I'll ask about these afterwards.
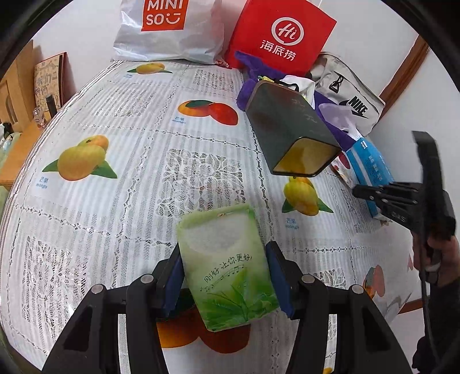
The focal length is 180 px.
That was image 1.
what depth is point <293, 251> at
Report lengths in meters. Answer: 0.153 m
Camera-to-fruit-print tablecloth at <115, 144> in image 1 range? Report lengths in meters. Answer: 0.150 m
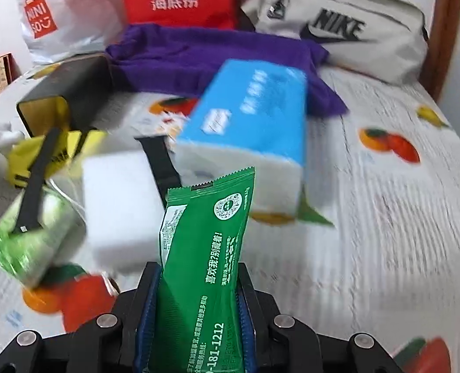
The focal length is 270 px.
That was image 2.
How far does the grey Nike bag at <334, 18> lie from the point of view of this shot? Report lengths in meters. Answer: 0.374 m
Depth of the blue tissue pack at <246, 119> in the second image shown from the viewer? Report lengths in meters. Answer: 0.186 m
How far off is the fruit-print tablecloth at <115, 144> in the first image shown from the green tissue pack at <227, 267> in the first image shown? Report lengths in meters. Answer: 0.160 m
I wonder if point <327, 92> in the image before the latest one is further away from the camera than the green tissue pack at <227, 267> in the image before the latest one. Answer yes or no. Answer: yes
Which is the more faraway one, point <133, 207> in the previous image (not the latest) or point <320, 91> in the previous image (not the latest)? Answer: point <320, 91> in the previous image (not the latest)
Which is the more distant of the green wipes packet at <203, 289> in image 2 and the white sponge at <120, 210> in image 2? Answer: the white sponge
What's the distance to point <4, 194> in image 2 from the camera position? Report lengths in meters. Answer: 0.209 m
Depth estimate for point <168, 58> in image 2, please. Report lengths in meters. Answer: 0.414 m
